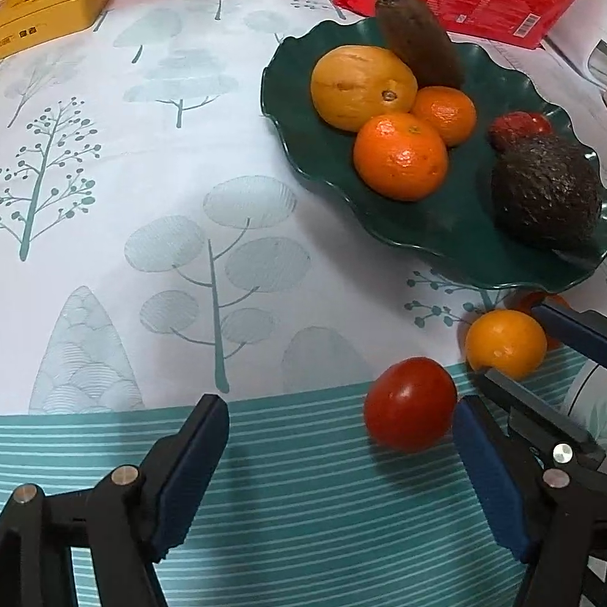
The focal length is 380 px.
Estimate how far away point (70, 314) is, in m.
0.13
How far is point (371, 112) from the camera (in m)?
0.17
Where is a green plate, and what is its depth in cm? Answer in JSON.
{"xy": [452, 230], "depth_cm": 17.9}
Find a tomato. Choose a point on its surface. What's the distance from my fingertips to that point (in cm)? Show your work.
Where the fingertips would meet: at (335, 402), depth ≈ 13.1 cm
Tomato: at (411, 401), depth ≈ 12.0 cm
Ahead = object depth - fingertip depth = 12.0 - 13.1 = -1.1 cm
Right of the fingertips ≈ 2.5 cm
Down from the fingertips ≈ -0.3 cm
Total distance = √(ahead² + right² + down²) = √((-1.1)² + 2.5² + (-0.3)²) = 2.7 cm
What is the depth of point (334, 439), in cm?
13.5
